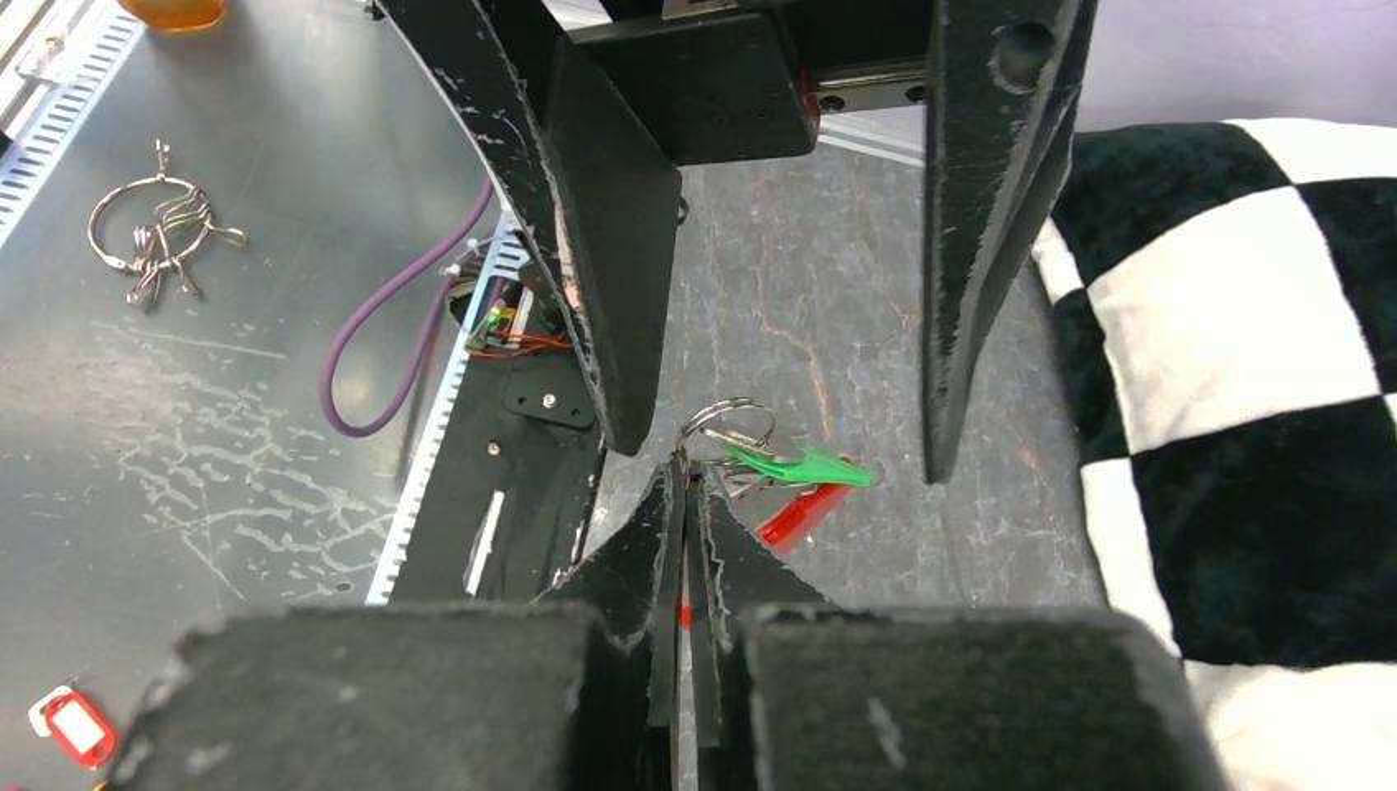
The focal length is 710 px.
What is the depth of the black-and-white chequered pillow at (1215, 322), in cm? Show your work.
True size ~ 38.3 cm
Opposite edges: (1215, 124), (1215, 664)
Apparent size = 664 - 124 = 540 px
Depth = focal length * true size / apparent size = 710 * 38.3 / 540 = 50.4 cm
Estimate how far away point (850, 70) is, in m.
0.16
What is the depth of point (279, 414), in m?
0.50
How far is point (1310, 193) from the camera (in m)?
0.47
